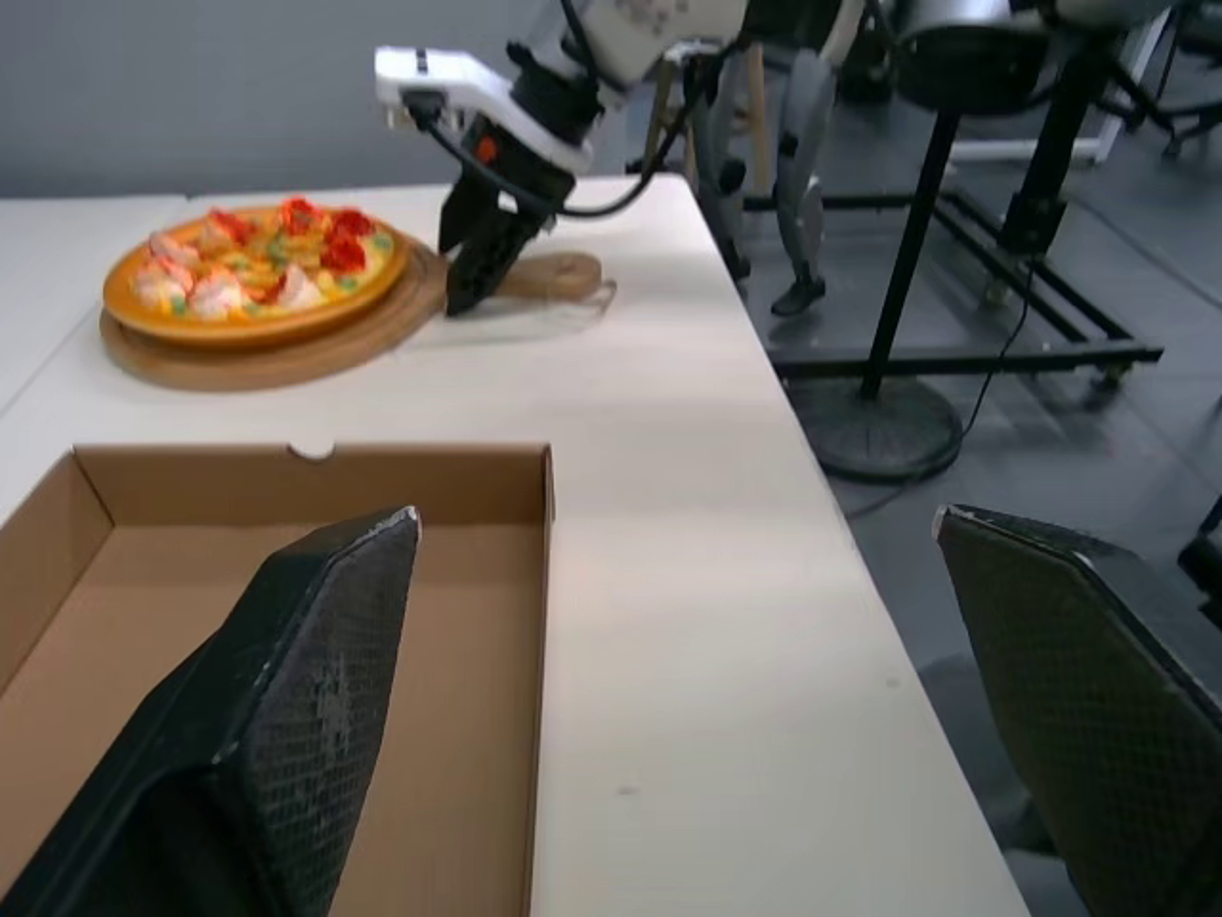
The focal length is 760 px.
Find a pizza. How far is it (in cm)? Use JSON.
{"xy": [252, 266], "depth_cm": 43.8}
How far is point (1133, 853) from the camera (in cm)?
6.5
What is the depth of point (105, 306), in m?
0.41
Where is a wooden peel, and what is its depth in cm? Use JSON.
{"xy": [566, 276], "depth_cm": 48.5}
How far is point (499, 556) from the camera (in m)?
0.31
